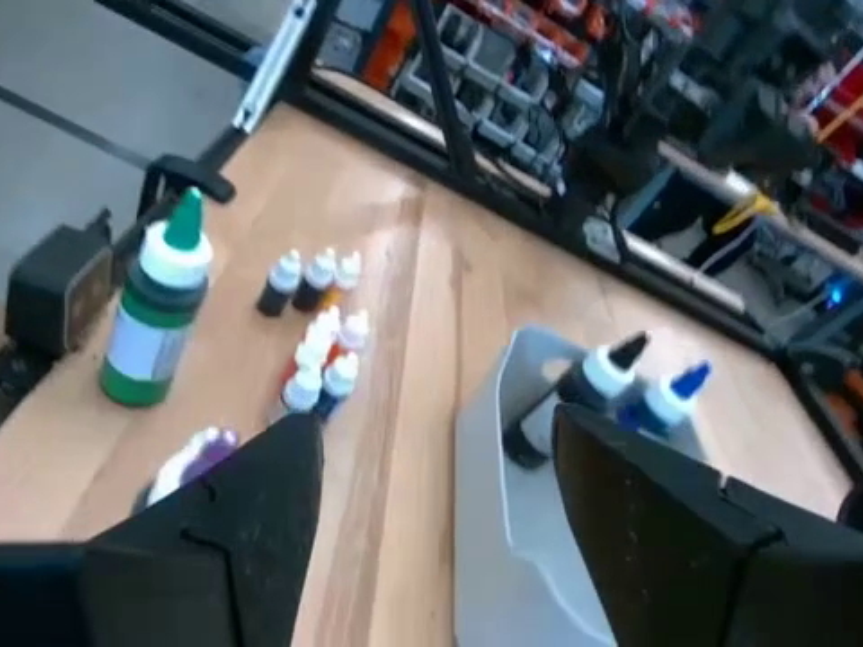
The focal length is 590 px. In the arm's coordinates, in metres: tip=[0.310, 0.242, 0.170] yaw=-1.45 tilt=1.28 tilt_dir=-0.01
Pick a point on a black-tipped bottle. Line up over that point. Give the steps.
Black-tipped bottle: at (594, 383)
Spot straight below the gripper: below the picture
Error right in the picture ≈ 0.164 m
Error up in the picture ≈ 0.173 m
Picture right, in the arm's axes = (cos(yaw), sin(yaw)) = (cos(-1.45), sin(-1.45)) = (0.121, -0.993)
Picture up, in the arm's axes = (-sin(yaw), cos(yaw)) = (0.993, 0.121)
Move = error right × picture right + error up × picture up = 0.164 × (0.121, -0.993) + 0.173 × (0.993, 0.121) = (0.192, -0.142) m
New position = tip + move = (0.310, 0.242) + (0.192, -0.142) = (0.502, 0.100) m
Length of the move = √(0.192² + (-0.142)²) = 0.239 m
Already lined up (within 0.02 m)? 0.239 ≥ 0.02, so no
